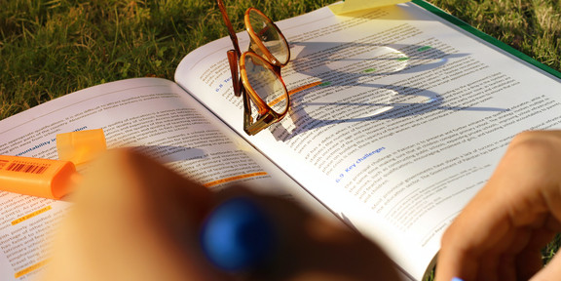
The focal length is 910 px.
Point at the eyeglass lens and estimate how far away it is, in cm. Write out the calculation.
Pixel: (266, 84)
Endpoints: (247, 56), (284, 110)
Span in pixels = √((284 - 247)² + (110 - 56)²) = 65 px
Physical span ≈ 4.4 cm
Depth = focal length × physical span / span in pixels = 910 × 4.4 / 65 = 61.6 cm
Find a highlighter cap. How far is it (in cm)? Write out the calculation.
Pixel: (81, 145)
Endpoints: (56, 149), (104, 140)
Span in pixels = √((104 - 56)² + (149 - 140)²) = 49 px
Physical span ≈ 3.1 cm
Depth = focal length × physical span / span in pixels = 910 × 3.1 / 49 = 57.6 cm
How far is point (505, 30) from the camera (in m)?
0.72
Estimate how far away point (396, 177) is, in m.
0.54
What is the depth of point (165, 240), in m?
0.49
